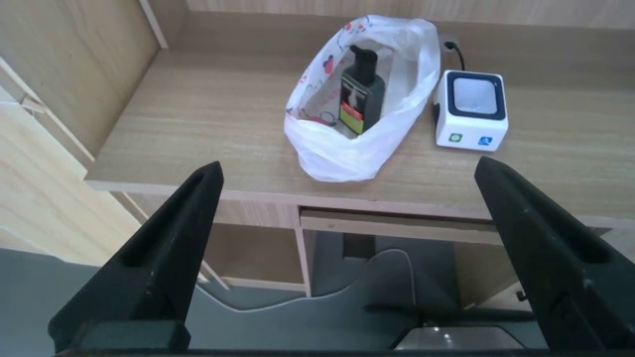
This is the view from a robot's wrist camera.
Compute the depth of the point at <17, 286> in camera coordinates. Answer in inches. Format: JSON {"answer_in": 43.2}
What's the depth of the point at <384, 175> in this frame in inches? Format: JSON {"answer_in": 18.5}
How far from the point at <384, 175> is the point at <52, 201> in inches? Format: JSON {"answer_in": 25.7}
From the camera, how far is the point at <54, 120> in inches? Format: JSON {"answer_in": 17.8}
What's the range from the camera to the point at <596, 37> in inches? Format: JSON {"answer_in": 26.2}
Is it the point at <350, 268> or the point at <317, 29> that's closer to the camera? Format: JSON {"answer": "point at <317, 29>"}
